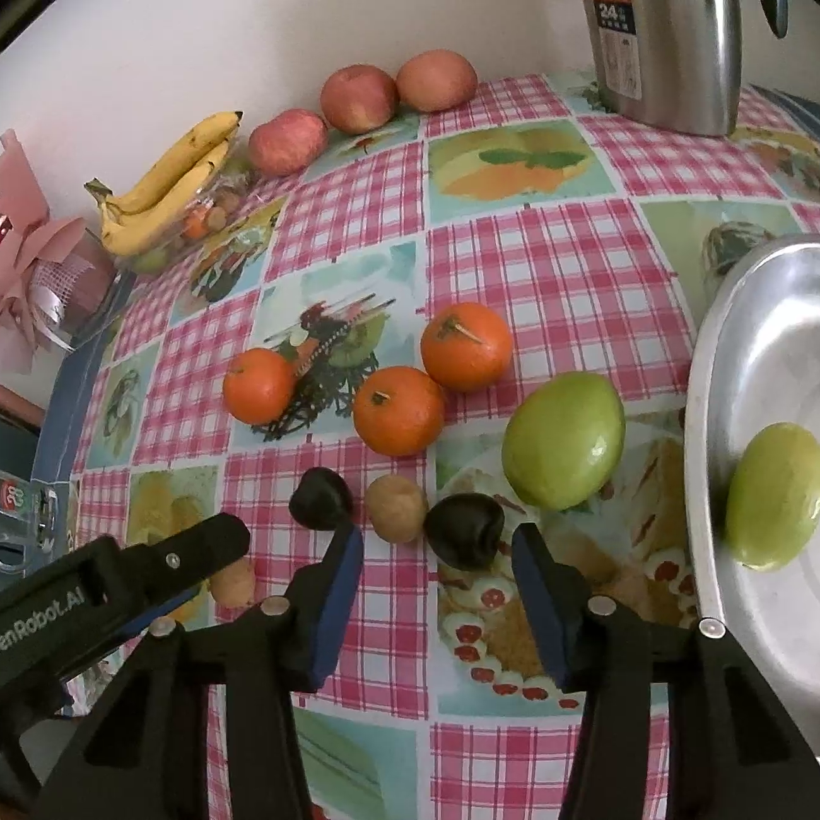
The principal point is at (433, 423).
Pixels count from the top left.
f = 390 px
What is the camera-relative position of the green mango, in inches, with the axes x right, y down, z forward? [1.6, 0.1, 4.5]
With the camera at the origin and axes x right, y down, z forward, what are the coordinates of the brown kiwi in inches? [-0.5, 1.0, 5.4]
